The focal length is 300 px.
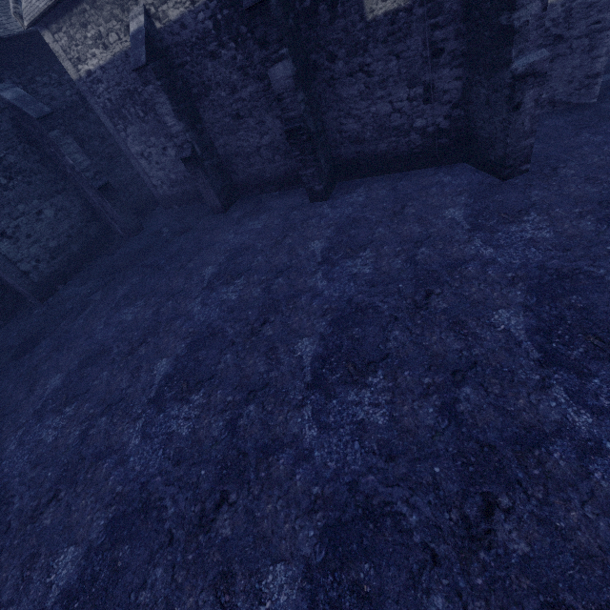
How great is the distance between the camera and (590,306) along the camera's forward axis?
4453 millimetres

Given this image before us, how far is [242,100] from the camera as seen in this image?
373 inches

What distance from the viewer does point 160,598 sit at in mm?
3689

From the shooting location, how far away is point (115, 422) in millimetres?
5953

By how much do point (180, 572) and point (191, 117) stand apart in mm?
11670

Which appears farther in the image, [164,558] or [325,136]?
[325,136]

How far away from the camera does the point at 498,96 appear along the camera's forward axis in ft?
21.2

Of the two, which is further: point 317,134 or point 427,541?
point 317,134

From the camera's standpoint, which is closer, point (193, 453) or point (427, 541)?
point (427, 541)

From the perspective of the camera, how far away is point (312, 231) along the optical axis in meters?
8.61

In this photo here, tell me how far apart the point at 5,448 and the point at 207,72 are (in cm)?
1101

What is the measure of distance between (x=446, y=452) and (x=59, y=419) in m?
7.59

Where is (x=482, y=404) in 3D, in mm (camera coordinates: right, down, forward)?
(2338, 1310, 4012)

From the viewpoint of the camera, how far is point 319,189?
9391mm

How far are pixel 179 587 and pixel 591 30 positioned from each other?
45.6ft

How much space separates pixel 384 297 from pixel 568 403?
10.1 feet

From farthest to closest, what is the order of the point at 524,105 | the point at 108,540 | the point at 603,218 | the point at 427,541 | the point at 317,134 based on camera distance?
the point at 317,134 > the point at 524,105 > the point at 603,218 > the point at 108,540 > the point at 427,541

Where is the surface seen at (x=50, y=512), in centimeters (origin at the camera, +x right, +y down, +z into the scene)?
(-419, 342, 503)

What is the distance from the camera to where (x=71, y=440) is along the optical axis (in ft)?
19.7

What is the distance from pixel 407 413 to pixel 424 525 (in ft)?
4.23

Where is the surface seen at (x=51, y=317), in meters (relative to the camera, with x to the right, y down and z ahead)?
(-8.54, 0.43, 10.30)

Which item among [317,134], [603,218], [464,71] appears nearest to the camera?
[603,218]

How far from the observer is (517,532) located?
10.1 ft
